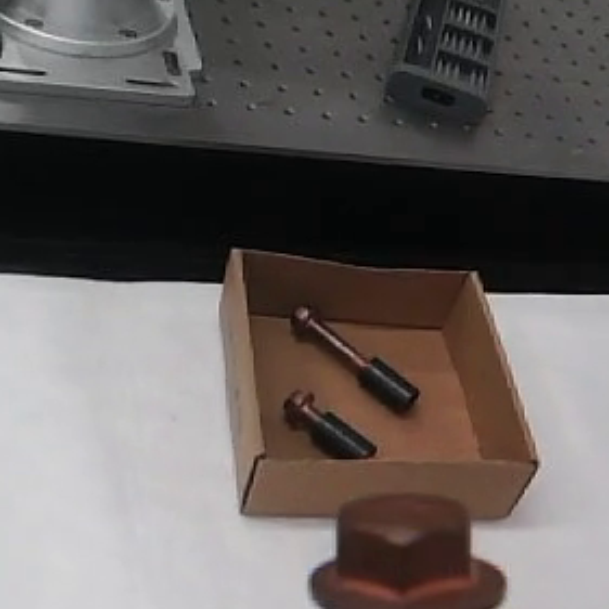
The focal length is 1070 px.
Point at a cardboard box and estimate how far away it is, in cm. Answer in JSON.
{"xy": [421, 334], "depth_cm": 66.9}
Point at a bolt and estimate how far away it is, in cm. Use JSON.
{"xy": [402, 579], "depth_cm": 10.5}
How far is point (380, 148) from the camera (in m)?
0.687
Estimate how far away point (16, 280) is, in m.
0.606
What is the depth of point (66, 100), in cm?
62.9
